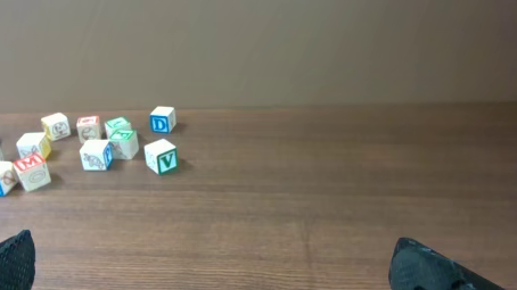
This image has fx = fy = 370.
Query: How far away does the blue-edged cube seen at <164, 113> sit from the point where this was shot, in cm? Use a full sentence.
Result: The range from the camera to the blue-edged cube seen at <164, 113> is 54.9 centimetres.
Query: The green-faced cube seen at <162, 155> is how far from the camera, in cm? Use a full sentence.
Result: The green-faced cube seen at <162, 155> has a depth from the camera of 45.2 centimetres.
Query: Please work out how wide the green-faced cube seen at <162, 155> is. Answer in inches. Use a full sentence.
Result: The width of the green-faced cube seen at <162, 155> is 1.6 inches.
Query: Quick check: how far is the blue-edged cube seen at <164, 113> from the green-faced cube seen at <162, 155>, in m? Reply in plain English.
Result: Straight-line distance, the blue-edged cube seen at <164, 113> to the green-faced cube seen at <162, 155>: 0.111 metres.
